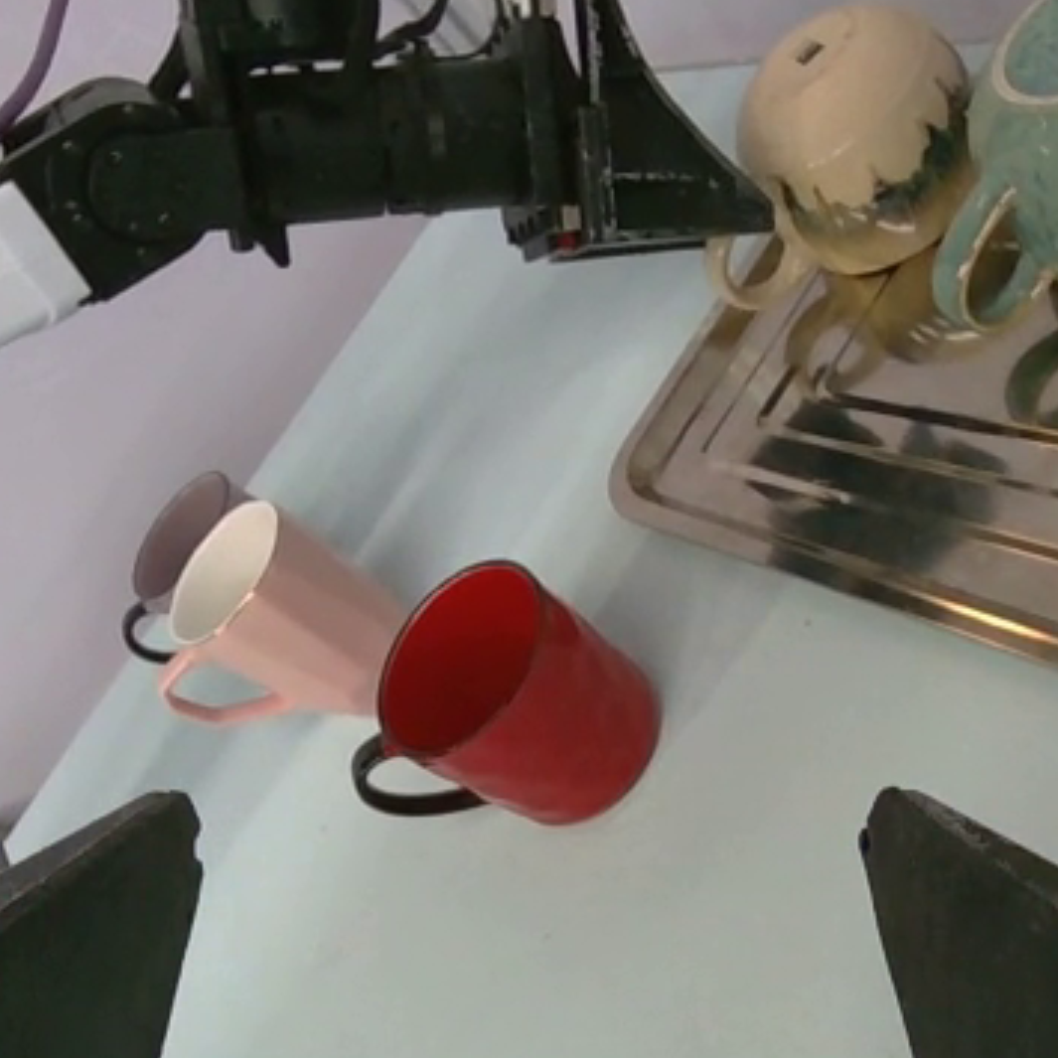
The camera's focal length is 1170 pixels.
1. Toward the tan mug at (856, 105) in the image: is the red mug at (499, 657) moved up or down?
Up
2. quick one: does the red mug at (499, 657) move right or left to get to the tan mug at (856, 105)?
Right
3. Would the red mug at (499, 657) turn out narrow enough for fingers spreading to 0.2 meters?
Yes
